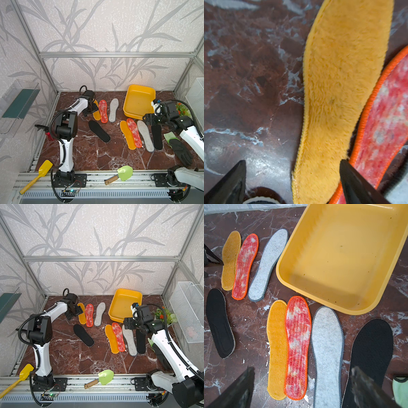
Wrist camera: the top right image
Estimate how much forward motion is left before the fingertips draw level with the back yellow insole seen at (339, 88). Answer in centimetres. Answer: 4.1 centimetres.
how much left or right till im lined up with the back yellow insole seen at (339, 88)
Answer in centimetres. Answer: My estimate is 4.4 centimetres right.
